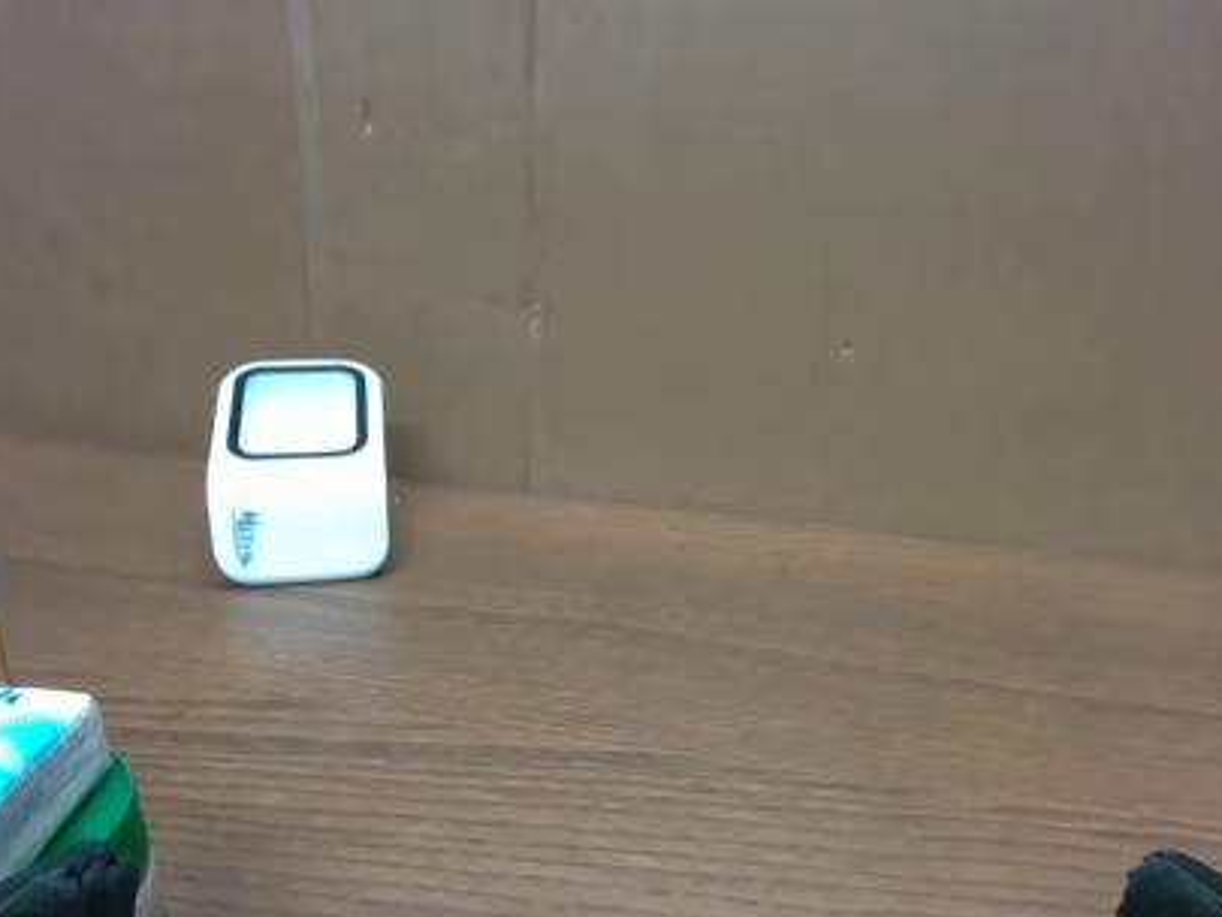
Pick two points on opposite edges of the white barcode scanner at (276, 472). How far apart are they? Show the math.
True span ≈ 8.8 cm
Edge pixels: (209, 472), (384, 472)
Span in pixels = 384 - 209 = 175 px
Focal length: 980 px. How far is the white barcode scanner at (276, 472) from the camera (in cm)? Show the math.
Distance = focal length × true span / span in pixels = 980 × 8.8 / 175 = 49.3 cm
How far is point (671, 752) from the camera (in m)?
0.411
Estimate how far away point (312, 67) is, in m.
0.565
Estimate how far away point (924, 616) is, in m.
0.525
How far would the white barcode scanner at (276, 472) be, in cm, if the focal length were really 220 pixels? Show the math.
Distance = focal length × true span / span in pixels = 220 × 8.8 / 175 = 11.1 cm
